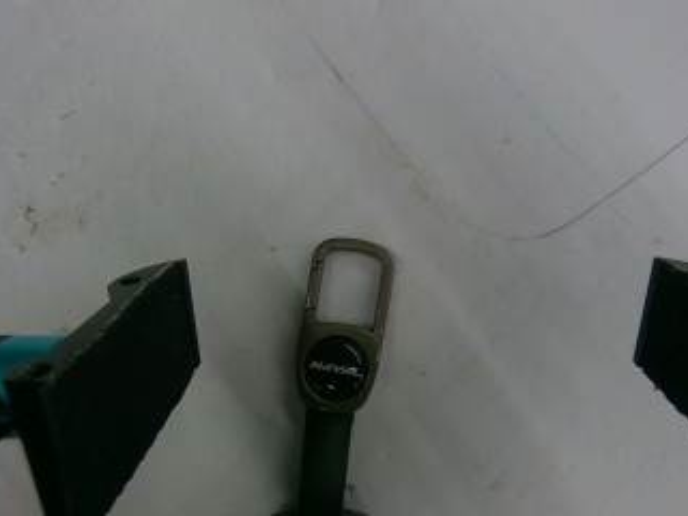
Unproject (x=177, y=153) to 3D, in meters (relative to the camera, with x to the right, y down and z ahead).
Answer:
(-0.044, -0.028, 0.126)

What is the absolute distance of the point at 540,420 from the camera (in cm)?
12.0

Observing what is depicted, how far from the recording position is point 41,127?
4.99 inches

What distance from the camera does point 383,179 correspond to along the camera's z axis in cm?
12.5

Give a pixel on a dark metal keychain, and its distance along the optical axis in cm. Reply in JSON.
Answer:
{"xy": [340, 360], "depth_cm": 11.4}

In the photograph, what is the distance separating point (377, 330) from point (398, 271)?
0.017 m

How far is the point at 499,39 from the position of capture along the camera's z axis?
5.00 inches

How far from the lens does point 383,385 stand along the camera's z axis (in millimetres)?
122

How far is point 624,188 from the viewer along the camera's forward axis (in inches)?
4.88

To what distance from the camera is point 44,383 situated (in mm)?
54

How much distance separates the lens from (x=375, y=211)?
0.409 feet

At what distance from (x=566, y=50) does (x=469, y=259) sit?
0.212ft

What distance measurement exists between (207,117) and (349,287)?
0.059 metres

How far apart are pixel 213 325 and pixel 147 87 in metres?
0.066

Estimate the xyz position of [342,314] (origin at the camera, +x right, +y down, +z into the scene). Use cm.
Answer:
(0.0, 1.5, 12.2)
